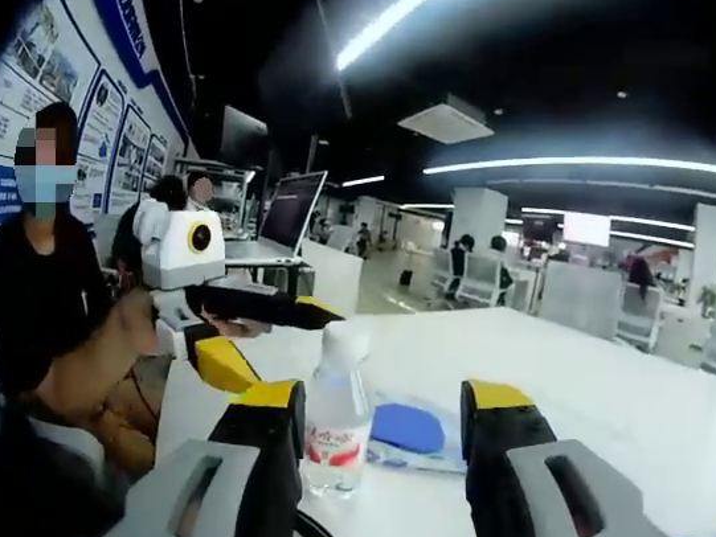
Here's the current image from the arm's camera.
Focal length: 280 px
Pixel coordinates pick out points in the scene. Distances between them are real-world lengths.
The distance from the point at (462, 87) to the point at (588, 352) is 292 cm.
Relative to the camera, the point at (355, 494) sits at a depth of 21 cm.
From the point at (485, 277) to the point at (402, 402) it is 267 cm.
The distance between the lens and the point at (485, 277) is 271 cm.
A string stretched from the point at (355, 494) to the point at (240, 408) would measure 22 cm.
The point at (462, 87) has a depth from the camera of 244 cm.
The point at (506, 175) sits 431 cm from the camera.
